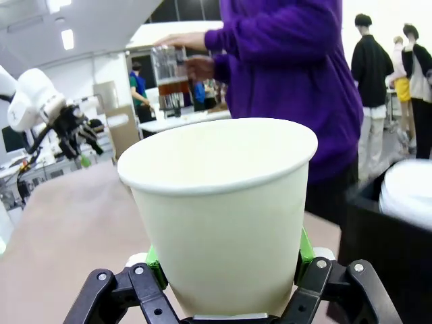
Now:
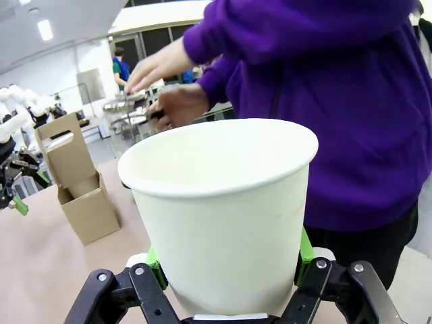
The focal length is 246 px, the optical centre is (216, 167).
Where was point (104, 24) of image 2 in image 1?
[123, 39]
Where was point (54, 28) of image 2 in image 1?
[76, 39]
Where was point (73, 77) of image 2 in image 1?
[90, 88]
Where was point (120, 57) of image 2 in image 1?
[137, 72]
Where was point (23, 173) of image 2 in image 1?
[85, 142]
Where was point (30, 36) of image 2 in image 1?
[53, 44]
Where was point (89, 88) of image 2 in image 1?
[104, 100]
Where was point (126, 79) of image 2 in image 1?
[142, 94]
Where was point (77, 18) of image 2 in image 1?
[99, 31]
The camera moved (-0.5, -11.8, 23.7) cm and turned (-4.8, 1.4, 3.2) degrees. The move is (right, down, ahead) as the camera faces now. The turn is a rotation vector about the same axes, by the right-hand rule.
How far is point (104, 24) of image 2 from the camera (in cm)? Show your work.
Match in image 1: (123, 39)
Lens distortion: too large to triangulate
Estimated depth ≈ 425.4 cm
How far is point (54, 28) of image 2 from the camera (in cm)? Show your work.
Match in image 1: (76, 39)
Lens distortion: too large to triangulate
Estimated depth ≈ 322.0 cm
